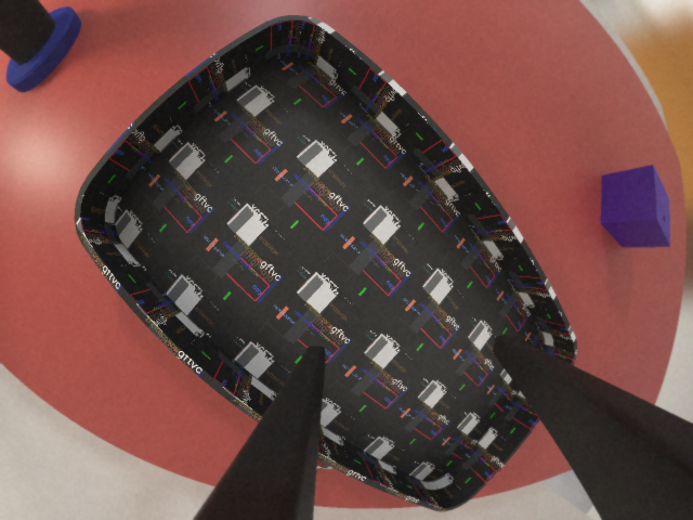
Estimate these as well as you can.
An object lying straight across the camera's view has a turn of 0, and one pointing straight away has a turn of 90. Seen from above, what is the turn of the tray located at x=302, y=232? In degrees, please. approximately 44 deg
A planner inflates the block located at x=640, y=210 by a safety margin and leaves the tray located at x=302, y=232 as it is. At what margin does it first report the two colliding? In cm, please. approximately 16.3 centimetres
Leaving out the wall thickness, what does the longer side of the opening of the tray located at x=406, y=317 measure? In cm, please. approximately 31.6 centimetres
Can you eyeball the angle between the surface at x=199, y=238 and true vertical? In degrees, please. approximately 90 deg
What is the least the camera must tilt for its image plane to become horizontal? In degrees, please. approximately 13 deg
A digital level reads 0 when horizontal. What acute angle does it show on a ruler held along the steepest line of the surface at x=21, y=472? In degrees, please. approximately 90 deg
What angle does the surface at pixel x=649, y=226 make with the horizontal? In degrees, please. approximately 90 deg
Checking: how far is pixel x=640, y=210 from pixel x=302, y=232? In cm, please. approximately 34.0 centimetres
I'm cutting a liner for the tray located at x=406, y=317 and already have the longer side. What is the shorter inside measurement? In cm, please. approximately 16.2 centimetres
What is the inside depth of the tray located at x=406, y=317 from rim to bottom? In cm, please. approximately 3.6 centimetres
